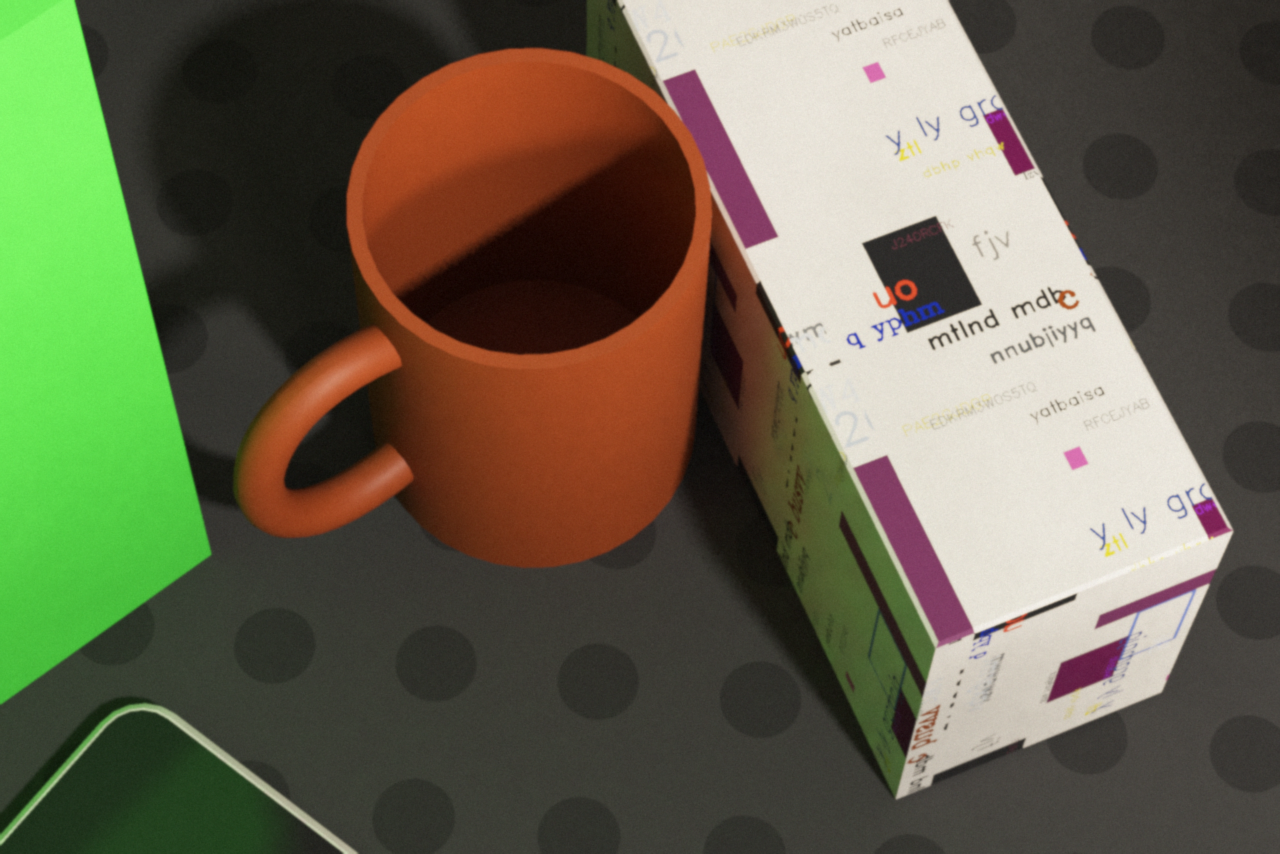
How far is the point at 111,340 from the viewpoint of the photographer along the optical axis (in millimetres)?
614

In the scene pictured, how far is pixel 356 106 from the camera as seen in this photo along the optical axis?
76.5 cm

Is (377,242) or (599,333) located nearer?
(377,242)

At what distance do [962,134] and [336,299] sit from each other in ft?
0.51

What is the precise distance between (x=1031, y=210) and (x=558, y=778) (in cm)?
15.2

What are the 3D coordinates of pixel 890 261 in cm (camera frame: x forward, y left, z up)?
(65.2, -4.8, 3.2)

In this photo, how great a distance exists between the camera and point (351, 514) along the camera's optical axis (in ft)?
2.28

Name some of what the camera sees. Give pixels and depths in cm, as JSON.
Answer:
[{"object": "box", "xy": [923, 378], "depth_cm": 64.2}]

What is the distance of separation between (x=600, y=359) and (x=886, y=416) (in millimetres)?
55

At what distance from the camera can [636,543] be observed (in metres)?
0.72

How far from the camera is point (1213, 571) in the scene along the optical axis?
0.65 meters

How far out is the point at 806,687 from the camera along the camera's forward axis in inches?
27.86

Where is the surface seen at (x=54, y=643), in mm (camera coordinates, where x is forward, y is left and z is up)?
(698, 120, -44)

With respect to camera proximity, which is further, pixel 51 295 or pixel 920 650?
pixel 920 650

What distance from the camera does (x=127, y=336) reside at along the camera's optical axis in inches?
24.27

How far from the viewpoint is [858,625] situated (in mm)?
672

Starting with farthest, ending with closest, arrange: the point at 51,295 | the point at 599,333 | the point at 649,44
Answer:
the point at 599,333 > the point at 649,44 > the point at 51,295

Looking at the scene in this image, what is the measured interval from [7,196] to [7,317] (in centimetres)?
3.6
